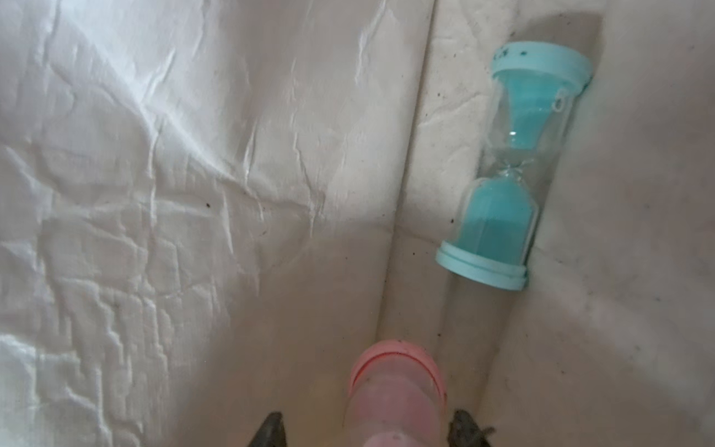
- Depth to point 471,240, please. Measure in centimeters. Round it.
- About 18 centimeters.
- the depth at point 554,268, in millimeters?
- About 167 millimeters.
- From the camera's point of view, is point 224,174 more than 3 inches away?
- Yes.
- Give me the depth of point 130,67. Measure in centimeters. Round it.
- About 10 centimeters.
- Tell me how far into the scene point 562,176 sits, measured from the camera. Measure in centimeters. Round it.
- About 17 centimeters.
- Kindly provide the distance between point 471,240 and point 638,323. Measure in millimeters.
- About 71 millimeters.
